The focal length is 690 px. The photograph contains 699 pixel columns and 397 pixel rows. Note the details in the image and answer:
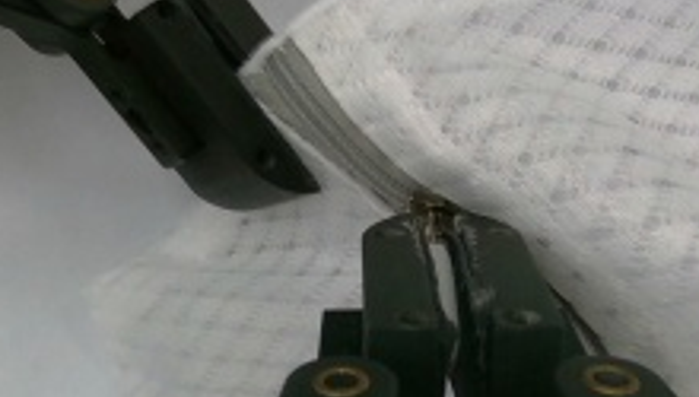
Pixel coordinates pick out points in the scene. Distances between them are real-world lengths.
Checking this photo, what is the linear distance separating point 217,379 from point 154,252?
37 millimetres

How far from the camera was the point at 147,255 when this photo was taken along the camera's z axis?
0.159m

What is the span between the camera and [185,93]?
4.47 inches

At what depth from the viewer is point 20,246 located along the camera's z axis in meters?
0.175

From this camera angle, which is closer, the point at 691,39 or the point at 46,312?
the point at 691,39

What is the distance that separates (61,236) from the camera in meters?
0.171

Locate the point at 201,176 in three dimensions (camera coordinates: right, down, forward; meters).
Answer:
(-0.026, -0.004, 0.126)

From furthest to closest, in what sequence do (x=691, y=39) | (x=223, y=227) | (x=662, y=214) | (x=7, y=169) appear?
(x=7, y=169) > (x=223, y=227) > (x=691, y=39) > (x=662, y=214)

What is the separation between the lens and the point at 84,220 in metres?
0.171

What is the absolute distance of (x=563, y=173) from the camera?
106 millimetres

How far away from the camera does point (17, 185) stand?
186 millimetres

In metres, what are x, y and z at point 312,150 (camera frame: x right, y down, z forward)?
(-0.006, -0.008, 0.118)

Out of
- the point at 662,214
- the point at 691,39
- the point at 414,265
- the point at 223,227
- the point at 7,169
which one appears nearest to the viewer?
the point at 414,265

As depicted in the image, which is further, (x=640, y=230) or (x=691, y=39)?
(x=691, y=39)

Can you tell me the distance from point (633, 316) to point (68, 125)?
153mm

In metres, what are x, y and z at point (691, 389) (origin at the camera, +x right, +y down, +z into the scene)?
(0.048, 0.027, 0.092)

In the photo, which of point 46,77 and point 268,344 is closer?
point 268,344

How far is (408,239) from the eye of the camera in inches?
3.61

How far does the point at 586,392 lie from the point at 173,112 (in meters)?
0.080

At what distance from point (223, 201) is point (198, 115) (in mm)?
25

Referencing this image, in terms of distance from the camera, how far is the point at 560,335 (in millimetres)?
71

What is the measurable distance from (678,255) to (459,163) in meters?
0.034

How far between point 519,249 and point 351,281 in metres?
0.049
